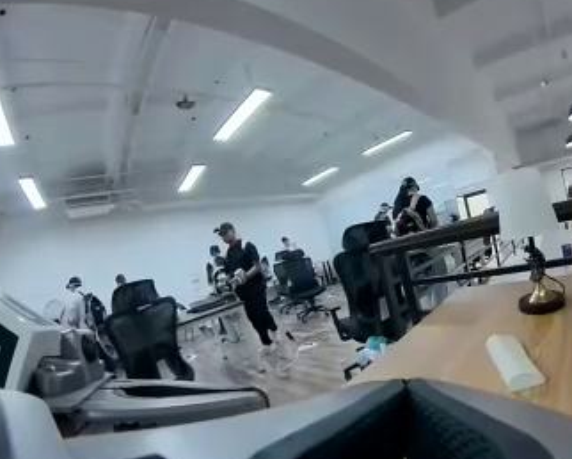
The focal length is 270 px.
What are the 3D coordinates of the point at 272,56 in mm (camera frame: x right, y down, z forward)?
(-329, -2336, 3553)

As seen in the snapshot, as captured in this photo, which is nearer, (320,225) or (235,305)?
(235,305)

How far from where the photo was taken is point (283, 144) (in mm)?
6065

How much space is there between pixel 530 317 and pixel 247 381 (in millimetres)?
2841

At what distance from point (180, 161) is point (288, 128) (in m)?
2.482

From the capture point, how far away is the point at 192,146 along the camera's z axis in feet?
18.763

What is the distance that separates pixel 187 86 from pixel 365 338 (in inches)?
164.82

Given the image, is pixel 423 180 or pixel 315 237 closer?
pixel 423 180

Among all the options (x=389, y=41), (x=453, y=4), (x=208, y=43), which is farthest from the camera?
(x=208, y=43)

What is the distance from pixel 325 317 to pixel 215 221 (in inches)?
142.01

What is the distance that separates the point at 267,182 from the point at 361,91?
3287 millimetres

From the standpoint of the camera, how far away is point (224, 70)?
3.781 m

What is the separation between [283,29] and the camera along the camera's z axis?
1.306m

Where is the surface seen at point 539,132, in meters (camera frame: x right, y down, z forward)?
(5.074, -2.313, 3.831)

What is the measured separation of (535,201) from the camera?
0.440 metres

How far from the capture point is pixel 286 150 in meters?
6.313

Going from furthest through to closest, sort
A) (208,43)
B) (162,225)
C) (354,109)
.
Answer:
1. (162,225)
2. (354,109)
3. (208,43)

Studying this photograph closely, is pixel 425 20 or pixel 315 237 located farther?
pixel 315 237

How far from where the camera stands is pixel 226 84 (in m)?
4.091

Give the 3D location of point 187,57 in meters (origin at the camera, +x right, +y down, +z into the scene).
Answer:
(-1.423, -2.179, 3.448)

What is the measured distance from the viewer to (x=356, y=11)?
1581 millimetres

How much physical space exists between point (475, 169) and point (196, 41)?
5371 mm

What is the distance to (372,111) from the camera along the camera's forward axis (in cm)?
499.5
